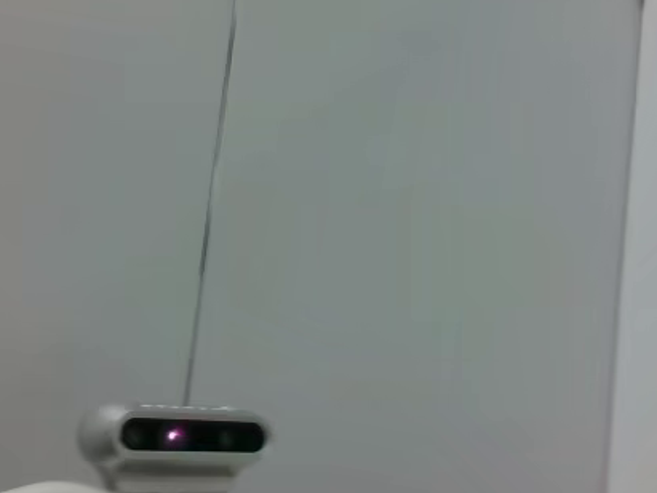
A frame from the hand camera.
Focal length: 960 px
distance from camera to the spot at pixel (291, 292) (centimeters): 81.9
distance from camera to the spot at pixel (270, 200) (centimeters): 82.6
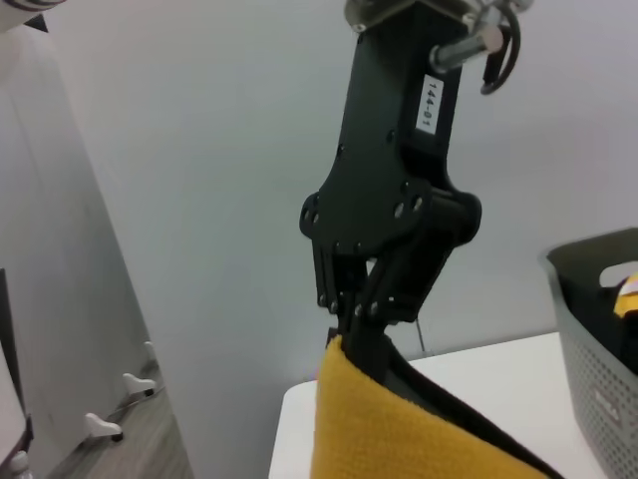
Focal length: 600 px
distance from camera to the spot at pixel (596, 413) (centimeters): 53.3
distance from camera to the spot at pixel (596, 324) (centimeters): 51.8
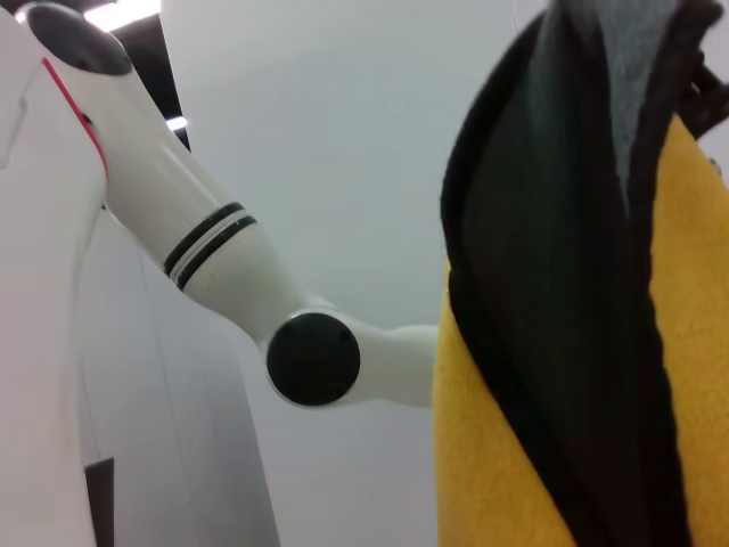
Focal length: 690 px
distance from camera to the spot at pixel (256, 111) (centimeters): 81.3
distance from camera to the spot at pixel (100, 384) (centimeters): 215.4
